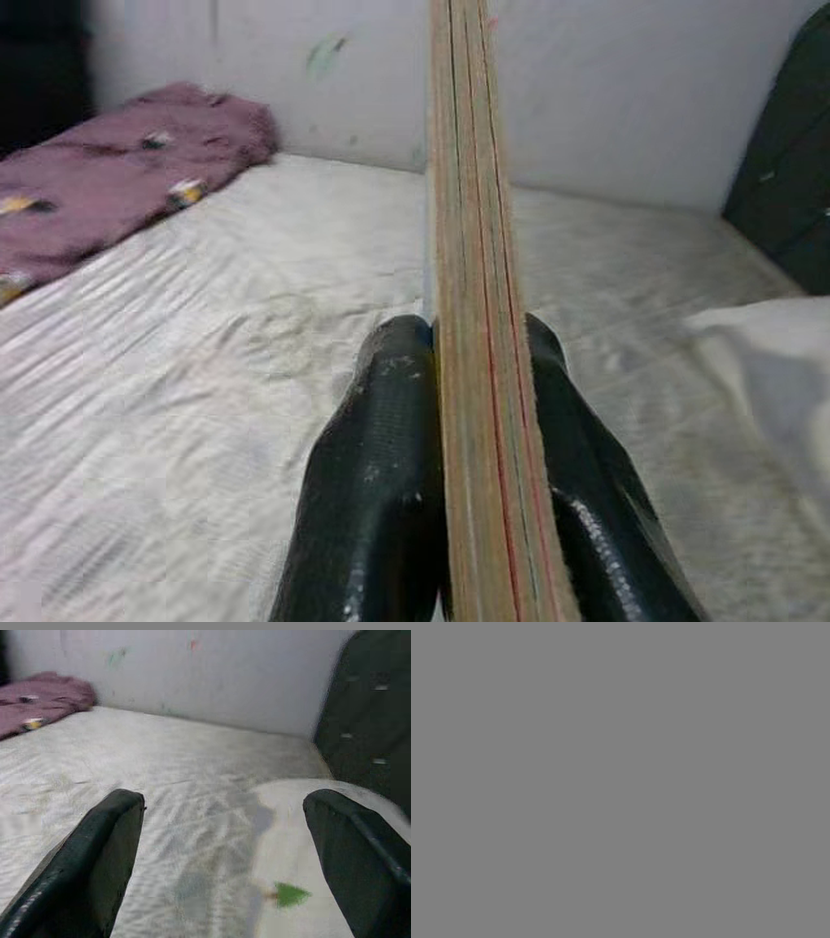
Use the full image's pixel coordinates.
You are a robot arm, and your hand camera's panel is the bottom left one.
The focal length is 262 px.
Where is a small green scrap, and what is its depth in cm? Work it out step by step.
Location: (290, 893)
Endpoints: (275, 895), (310, 893)
Apparent size = √((310 − 275)² + (895 − 893)²) = 35 px
Actual size ≈ 4.6 cm
Depth = focal length × actual size / apparent size = 262 × 4.6 / 35 = 34.4 cm
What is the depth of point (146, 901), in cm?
46.7
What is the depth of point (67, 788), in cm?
75.2
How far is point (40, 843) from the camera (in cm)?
55.8
